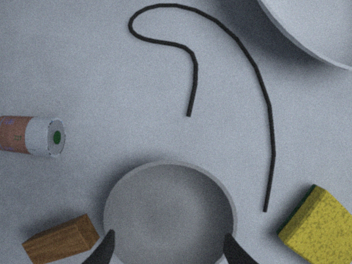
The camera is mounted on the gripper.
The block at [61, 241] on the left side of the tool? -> Yes.
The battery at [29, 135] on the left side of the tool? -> Yes.
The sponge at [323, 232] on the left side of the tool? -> No.
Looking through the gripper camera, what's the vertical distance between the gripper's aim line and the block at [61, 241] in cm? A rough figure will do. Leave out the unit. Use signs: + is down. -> 3
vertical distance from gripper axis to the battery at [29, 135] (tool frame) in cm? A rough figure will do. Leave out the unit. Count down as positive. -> -6
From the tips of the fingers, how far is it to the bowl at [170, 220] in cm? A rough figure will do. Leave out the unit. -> 7
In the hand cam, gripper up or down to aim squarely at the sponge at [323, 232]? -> down
